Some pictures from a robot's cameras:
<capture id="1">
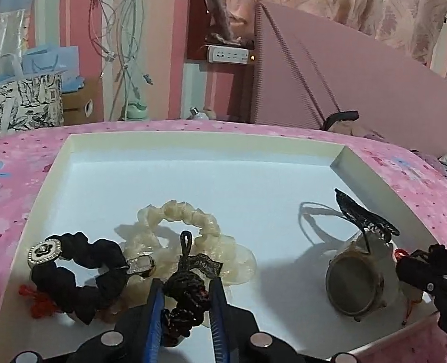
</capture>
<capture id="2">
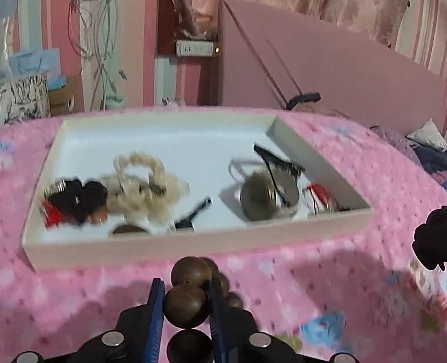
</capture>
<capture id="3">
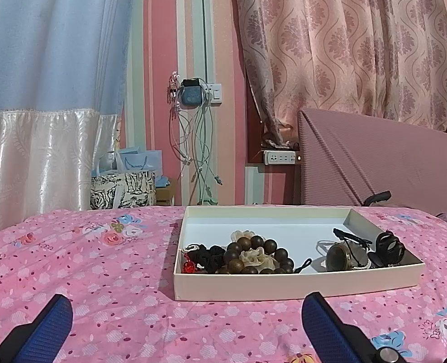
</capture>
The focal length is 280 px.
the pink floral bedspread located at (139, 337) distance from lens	211 mm
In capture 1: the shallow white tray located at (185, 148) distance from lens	291 mm
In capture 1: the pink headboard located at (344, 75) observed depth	1015 mm
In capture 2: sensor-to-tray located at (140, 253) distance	197 mm
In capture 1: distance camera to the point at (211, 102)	1051 mm
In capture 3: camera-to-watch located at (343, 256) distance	315 mm
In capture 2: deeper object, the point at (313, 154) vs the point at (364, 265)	the point at (313, 154)
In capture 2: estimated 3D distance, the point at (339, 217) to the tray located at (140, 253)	182 mm
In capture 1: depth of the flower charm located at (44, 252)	133 mm
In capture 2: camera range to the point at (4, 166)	279 mm
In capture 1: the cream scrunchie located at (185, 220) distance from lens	170 mm
